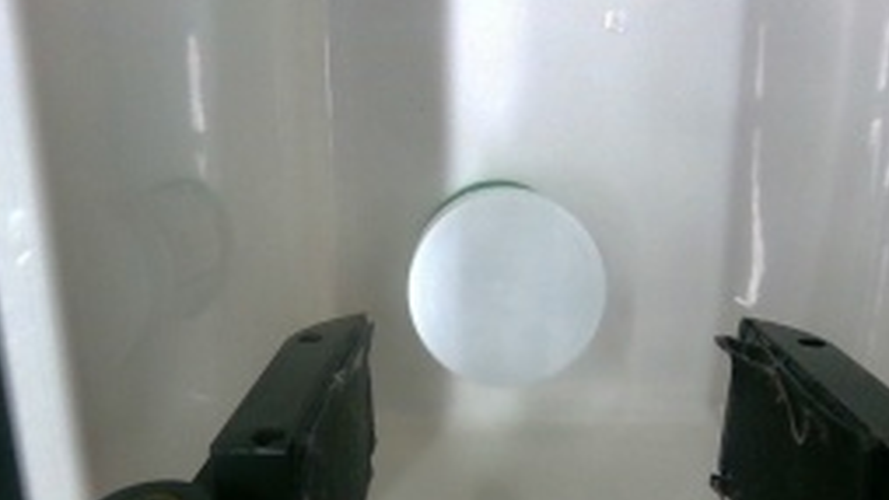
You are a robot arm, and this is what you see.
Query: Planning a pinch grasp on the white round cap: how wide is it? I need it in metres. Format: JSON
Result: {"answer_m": 0.039}
